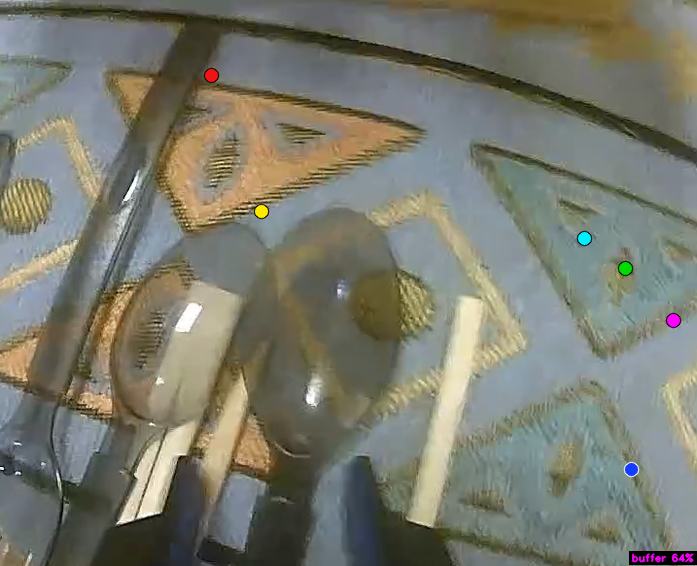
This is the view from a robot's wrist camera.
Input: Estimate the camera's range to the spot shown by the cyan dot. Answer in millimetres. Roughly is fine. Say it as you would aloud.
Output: One hundred thirty-nine millimetres
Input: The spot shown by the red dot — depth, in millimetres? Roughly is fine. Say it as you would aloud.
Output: One hundred fifty-three millimetres
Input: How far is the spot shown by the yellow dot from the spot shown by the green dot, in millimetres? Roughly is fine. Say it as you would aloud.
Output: Ninety millimetres
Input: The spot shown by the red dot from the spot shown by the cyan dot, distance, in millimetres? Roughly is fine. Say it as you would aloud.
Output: One hundred five millimetres
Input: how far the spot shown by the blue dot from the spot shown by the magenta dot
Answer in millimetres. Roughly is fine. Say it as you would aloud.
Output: Thirty-eight millimetres
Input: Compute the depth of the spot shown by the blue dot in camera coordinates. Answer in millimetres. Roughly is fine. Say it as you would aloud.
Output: One hundred twenty-six millimetres
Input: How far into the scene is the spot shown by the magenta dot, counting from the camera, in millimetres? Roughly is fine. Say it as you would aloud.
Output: One hundred thirty-four millimetres
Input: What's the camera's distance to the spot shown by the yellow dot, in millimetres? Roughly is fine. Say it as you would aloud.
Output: One hundred forty-three millimetres
